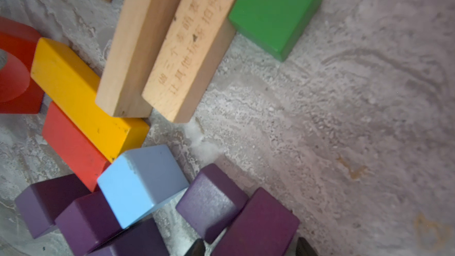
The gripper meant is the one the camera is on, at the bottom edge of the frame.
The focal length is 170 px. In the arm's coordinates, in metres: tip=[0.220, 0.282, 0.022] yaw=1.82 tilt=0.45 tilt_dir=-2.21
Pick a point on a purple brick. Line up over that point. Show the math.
Purple brick: pixel (250, 250)
Where the gripper would land: (248, 248)
Error right in the image ≈ 0.004 m
Error up in the image ≈ 0.006 m
Image right, in the arm's axes = (cos(yaw), sin(yaw)) = (cos(1.82), sin(1.82)) = (-0.247, 0.969)
Image up, in the arm's axes = (-sin(yaw), cos(yaw)) = (-0.969, -0.247)
Move = error right × image right + error up × image up = 0.004 × (-0.247, 0.969) + 0.006 × (-0.969, -0.247) = (-0.007, 0.002) m
Goal = tip + move = (0.220, 0.282) + (-0.007, 0.002) = (0.213, 0.284) m
Length of the move = √((-0.007)² + 0.002²) = 0.007 m
Already lined up (within 0.02 m)? 0.007 < 0.02, so yes
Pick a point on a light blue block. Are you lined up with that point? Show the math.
Light blue block: pixel (143, 179)
Where the gripper would land: (248, 248)
Error right in the image ≈ -0.051 m
Error up in the image ≈ 0.037 m
Image right, in the arm's axes = (cos(yaw), sin(yaw)) = (cos(1.82), sin(1.82)) = (-0.247, 0.969)
Image up, in the arm's axes = (-sin(yaw), cos(yaw)) = (-0.969, -0.247)
Move = error right × image right + error up × image up = -0.051 × (-0.247, 0.969) + 0.037 × (-0.969, -0.247) = (-0.023, -0.059) m
Goal = tip + move = (0.220, 0.282) + (-0.023, -0.059) = (0.197, 0.223) m
Length of the move = √((-0.023)² + (-0.059)²) = 0.063 m
Lined up (within 0.02 m)? 0.063 ≥ 0.02, so no
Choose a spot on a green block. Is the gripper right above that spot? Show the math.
Green block: pixel (272, 20)
Where the gripper would land: (248, 248)
Error right in the image ≈ 0.012 m
Error up in the image ≈ 0.102 m
Image right, in the arm's axes = (cos(yaw), sin(yaw)) = (cos(1.82), sin(1.82)) = (-0.247, 0.969)
Image up, in the arm's axes = (-sin(yaw), cos(yaw)) = (-0.969, -0.247)
Move = error right × image right + error up × image up = 0.012 × (-0.247, 0.969) + 0.102 × (-0.969, -0.247) = (-0.102, -0.014) m
Goal = tip + move = (0.220, 0.282) + (-0.102, -0.014) = (0.118, 0.268) m
Length of the move = √((-0.102)² + (-0.014)²) = 0.103 m
Lined up (within 0.02 m)? 0.103 ≥ 0.02, so no
